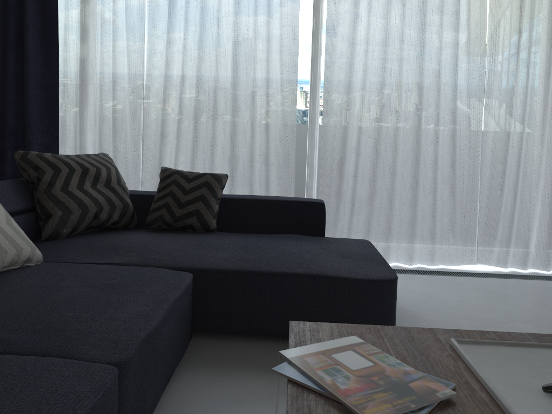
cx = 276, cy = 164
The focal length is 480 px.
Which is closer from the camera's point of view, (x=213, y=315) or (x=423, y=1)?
(x=213, y=315)

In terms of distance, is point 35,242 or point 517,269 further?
point 517,269

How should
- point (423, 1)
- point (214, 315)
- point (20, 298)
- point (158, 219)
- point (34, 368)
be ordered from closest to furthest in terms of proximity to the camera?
point (34, 368), point (20, 298), point (214, 315), point (158, 219), point (423, 1)

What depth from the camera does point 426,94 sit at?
3.35m

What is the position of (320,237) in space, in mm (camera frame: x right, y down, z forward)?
(245, 404, 2620)

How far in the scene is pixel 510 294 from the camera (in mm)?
2777

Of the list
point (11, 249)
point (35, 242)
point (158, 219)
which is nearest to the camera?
point (11, 249)

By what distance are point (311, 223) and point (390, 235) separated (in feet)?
2.74

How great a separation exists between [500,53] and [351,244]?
6.08 ft

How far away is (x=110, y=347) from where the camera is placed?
119 cm

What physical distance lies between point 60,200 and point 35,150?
1263 millimetres

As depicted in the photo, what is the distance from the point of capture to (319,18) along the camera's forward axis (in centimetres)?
345

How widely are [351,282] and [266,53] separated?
1944 mm

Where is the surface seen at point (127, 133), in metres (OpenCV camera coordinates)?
(-1.09, -0.22, 3.49)

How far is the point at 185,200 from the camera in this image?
8.68 ft

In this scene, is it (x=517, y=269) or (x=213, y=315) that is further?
(x=517, y=269)

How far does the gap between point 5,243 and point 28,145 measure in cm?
195

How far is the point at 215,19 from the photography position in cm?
342

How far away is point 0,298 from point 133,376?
54 centimetres

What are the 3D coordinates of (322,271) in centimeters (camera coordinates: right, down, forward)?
(19, 44, 198)

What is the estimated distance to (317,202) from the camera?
278cm

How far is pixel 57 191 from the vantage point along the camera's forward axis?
2375mm

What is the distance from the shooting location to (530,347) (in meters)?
1.16
